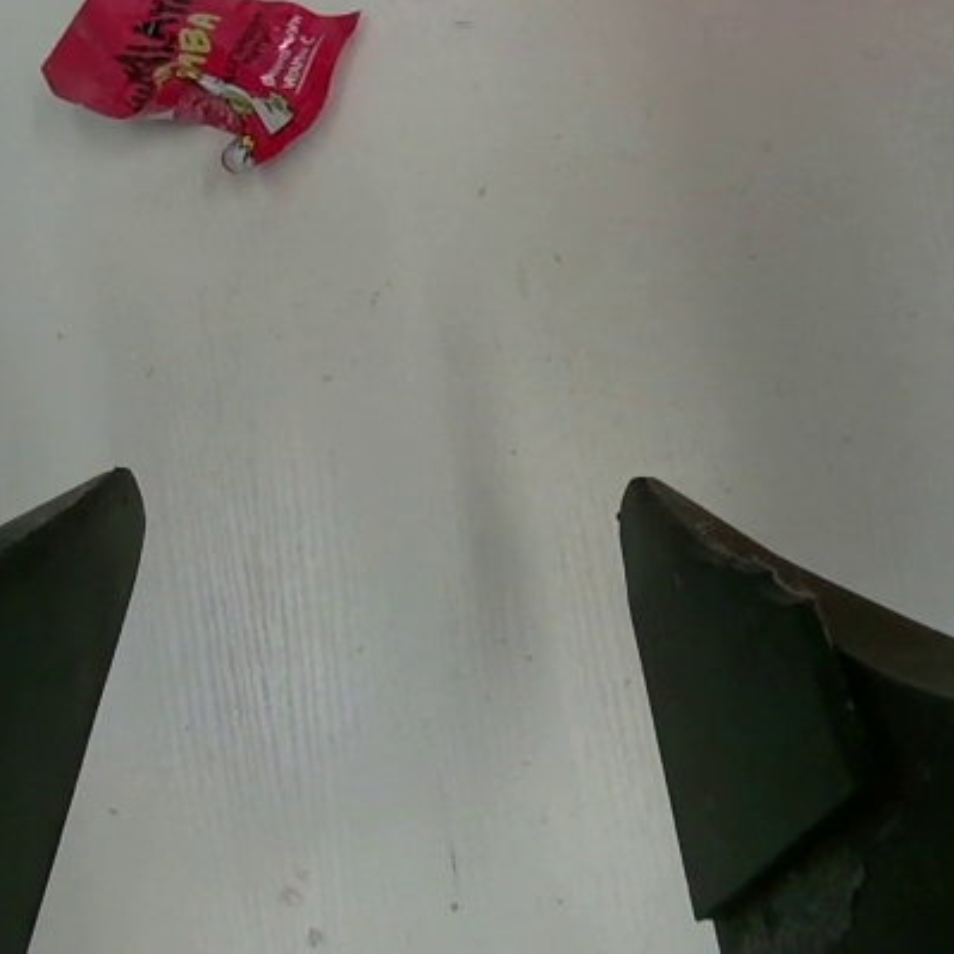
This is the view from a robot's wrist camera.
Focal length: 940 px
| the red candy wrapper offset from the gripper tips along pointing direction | 0.245 metres |
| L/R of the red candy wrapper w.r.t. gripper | Left |
